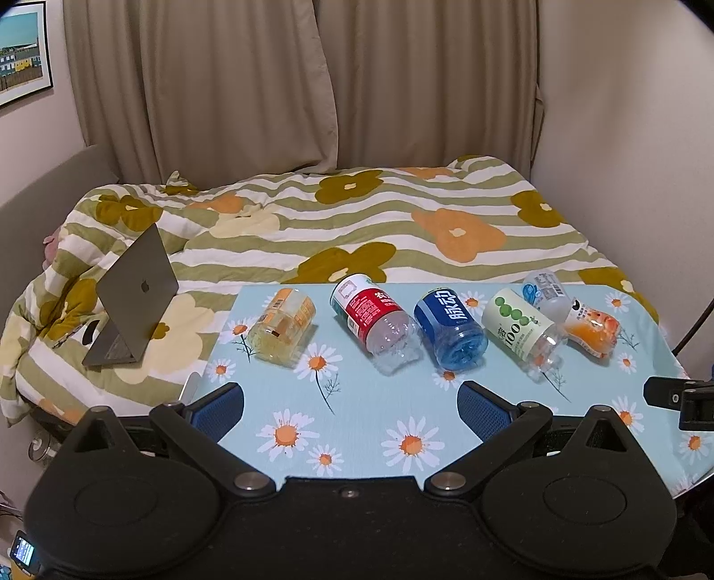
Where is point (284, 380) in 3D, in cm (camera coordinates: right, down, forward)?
(-7.8, 8.5, 38.6)

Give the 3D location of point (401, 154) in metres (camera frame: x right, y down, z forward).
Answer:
(0.245, -0.729, 1.429)

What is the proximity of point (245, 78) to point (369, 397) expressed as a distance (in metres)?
1.377

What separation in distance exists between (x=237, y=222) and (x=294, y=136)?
549 millimetres

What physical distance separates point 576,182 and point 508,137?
45.5cm

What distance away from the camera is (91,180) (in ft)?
3.544

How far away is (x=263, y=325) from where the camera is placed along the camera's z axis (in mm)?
375

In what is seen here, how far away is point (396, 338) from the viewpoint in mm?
373

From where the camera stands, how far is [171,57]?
3.289 ft

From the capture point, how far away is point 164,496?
0.050 meters

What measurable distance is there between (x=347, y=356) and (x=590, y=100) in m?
1.245

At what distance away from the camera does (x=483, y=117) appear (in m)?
1.317

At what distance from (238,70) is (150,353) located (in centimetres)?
117.7

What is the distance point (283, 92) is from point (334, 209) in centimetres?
60.6

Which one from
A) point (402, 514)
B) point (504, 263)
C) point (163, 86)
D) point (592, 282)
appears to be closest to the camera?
point (402, 514)

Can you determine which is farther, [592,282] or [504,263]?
[504,263]

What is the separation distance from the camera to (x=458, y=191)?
116.0 cm

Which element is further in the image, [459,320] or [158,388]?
[158,388]

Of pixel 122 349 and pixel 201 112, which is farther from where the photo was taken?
pixel 201 112

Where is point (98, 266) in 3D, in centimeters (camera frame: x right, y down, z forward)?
(-78.7, -13.7, 82.2)

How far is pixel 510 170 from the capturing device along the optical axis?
1.185 m

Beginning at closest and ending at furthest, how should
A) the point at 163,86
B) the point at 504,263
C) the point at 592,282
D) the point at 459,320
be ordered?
the point at 459,320 < the point at 592,282 < the point at 504,263 < the point at 163,86

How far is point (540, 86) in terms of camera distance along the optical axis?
1.042 m
